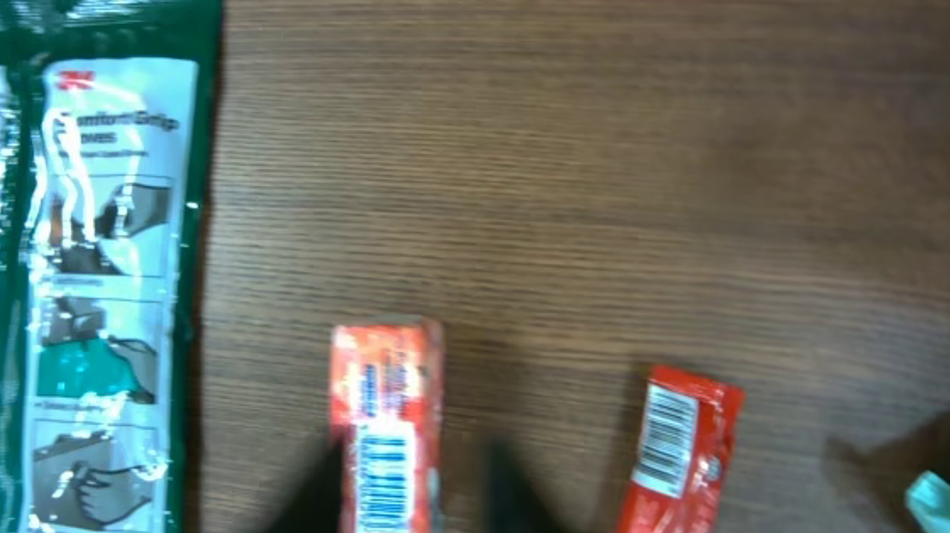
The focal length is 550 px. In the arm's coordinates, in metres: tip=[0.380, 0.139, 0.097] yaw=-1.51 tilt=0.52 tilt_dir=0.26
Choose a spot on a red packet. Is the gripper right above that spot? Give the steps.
Red packet: at (695, 403)
Where the gripper would land: (450, 369)
Error right in the picture: about 0.082 m
Error up in the picture: about -0.008 m
Picture right, in the arm's axes = (cos(yaw), sin(yaw)) = (cos(-1.51), sin(-1.51)) = (0.061, -0.998)
Picture up, in the arm's axes = (-sin(yaw), cos(yaw)) = (0.998, 0.061)
Move = error right * picture right + error up * picture up = 0.082 * (0.061, -0.998) + (-0.008) * (0.998, 0.061) = (-0.003, -0.082) m
Target = tip + move = (0.380, 0.139) + (-0.003, -0.082) = (0.377, 0.057) m
Length of the move = sqrt((-0.003)^2 + (-0.082)^2) = 0.082 m
Lined up (within 0.02 m)? 0.082 >= 0.02, so no
